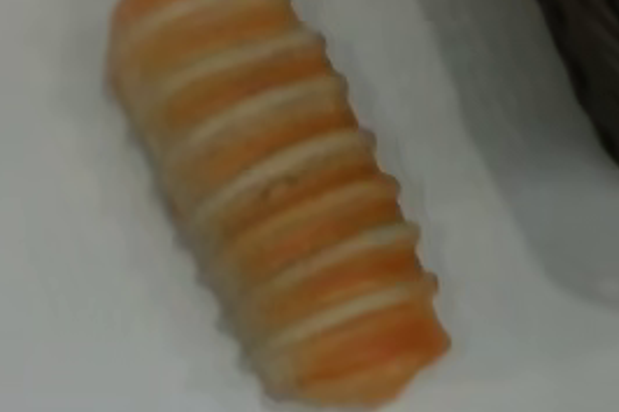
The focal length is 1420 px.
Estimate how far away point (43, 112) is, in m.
0.450
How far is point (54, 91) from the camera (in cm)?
45.2
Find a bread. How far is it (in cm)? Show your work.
Position in the image: (275, 206)
Edge pixels: (177, 230), (370, 133)
Size in the image = sqrt((370 - 177)^2 + (230 - 133)^2) = 216 px
True size: about 6.6 cm
Depth = focal length * true size / size in the image = 1420 * 6.6 / 216 = 43.4 cm
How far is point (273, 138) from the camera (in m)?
0.413
